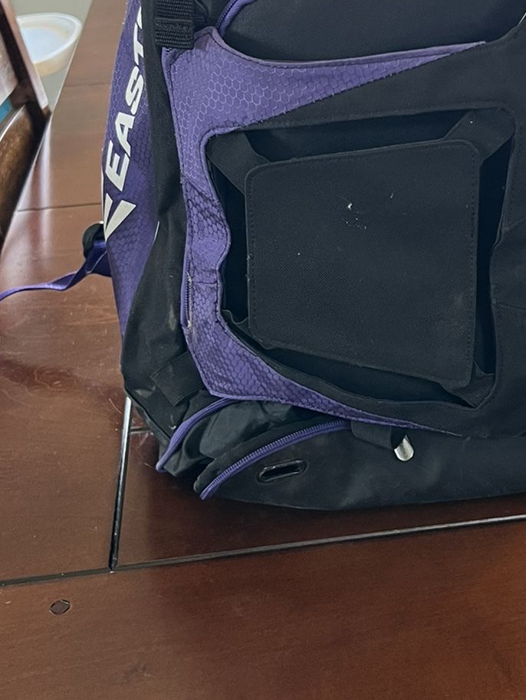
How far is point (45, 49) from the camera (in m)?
1.926
